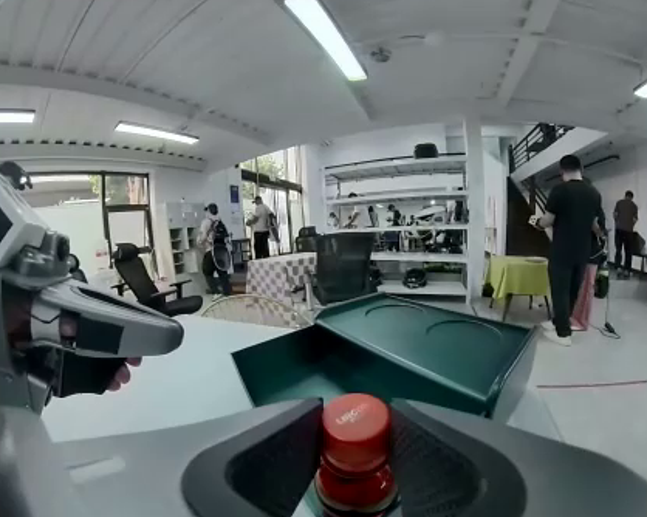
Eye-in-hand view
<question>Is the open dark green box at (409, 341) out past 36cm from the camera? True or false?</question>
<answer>false</answer>
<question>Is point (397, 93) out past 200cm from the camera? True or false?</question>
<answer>true</answer>
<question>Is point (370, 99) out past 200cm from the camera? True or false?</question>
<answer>true</answer>
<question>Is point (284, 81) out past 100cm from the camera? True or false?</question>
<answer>true</answer>
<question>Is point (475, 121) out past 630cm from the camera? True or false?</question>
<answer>false</answer>
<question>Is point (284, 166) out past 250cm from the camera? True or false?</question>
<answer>true</answer>
